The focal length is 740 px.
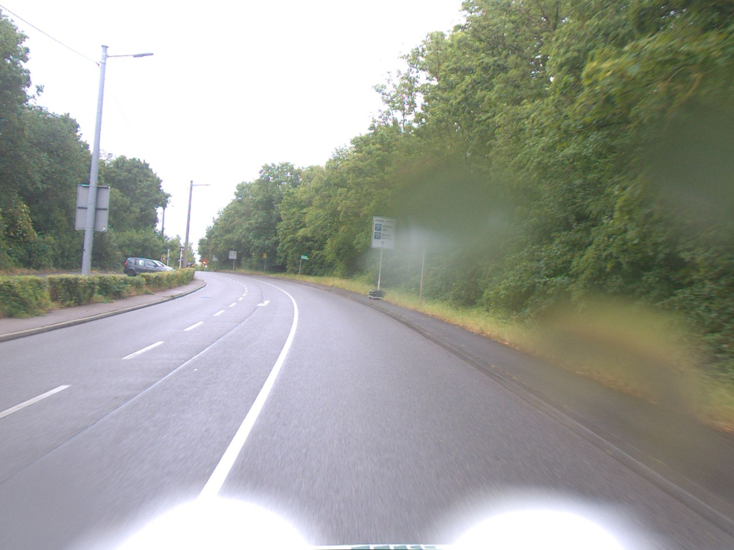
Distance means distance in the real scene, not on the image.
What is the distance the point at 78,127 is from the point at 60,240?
12.7 m

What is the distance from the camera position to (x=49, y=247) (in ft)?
213

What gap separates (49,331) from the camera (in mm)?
17548

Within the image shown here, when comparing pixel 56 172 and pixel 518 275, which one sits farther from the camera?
pixel 56 172

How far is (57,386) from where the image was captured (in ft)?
31.8

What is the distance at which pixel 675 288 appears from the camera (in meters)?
15.2

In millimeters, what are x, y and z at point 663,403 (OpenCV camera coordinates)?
(3386, 1400, 8462)

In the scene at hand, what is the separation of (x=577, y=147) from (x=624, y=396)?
9.01m

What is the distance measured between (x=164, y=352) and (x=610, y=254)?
32.9 ft

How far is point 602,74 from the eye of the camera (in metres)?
8.89

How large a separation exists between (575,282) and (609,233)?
2684mm

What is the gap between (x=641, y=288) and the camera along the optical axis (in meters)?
15.8

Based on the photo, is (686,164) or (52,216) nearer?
(686,164)

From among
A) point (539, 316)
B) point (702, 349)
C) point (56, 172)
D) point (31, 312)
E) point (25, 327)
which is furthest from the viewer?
point (56, 172)

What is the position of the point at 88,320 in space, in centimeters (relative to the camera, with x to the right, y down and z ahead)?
(-774, 121, 2063)

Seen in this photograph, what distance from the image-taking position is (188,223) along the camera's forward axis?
214ft

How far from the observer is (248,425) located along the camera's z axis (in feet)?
24.3

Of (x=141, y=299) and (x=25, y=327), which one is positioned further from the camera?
(x=141, y=299)

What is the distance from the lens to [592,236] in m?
17.8

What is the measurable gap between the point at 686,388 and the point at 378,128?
53562 millimetres

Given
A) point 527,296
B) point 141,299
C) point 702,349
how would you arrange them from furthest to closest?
point 141,299, point 527,296, point 702,349

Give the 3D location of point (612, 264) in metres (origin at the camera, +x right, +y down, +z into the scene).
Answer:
(5.43, -0.21, 16.34)

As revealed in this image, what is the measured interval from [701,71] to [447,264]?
79.5ft
